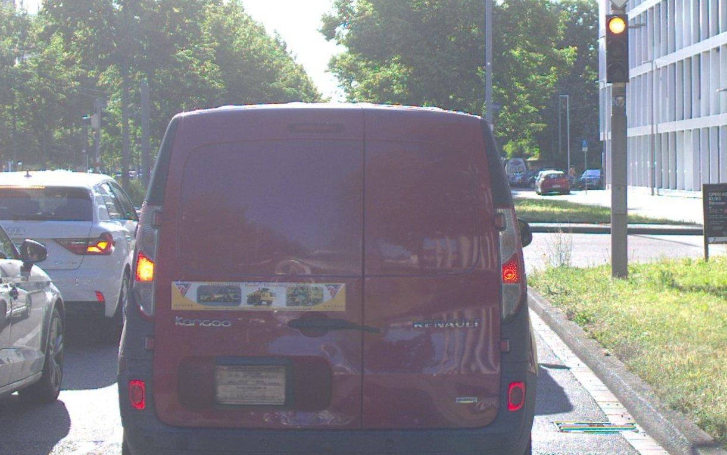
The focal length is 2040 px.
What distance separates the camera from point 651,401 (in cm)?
1276

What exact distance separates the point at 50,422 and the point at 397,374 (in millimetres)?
4351

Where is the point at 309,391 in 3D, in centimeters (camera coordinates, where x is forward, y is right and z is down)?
(821, -22, 65)

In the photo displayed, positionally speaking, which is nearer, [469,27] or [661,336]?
[661,336]

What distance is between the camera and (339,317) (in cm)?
820

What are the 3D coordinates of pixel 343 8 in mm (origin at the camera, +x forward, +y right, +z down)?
(70153, -675, -7500)

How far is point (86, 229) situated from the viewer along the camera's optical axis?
54.6 feet

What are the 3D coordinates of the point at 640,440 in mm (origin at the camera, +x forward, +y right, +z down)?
(11734, 1596, 1221)

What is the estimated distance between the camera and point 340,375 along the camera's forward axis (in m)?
8.22

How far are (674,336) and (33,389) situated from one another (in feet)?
20.4

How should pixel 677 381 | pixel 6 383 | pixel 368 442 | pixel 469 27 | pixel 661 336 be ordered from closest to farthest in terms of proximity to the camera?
pixel 368 442 → pixel 6 383 → pixel 677 381 → pixel 661 336 → pixel 469 27

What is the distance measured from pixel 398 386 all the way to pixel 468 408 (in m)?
0.30

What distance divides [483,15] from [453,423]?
59.0 meters

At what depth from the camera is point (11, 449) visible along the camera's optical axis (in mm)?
11083

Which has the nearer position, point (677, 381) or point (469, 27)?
point (677, 381)

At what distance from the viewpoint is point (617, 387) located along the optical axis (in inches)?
563

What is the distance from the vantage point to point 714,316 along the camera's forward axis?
59.9ft

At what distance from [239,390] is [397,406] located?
2.10 feet

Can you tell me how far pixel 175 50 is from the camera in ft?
228

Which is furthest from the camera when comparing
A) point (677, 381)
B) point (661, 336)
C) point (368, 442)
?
point (661, 336)

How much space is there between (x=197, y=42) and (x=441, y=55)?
8.75 metres

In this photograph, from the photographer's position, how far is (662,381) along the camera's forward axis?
13227mm

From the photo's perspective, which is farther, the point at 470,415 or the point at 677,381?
the point at 677,381
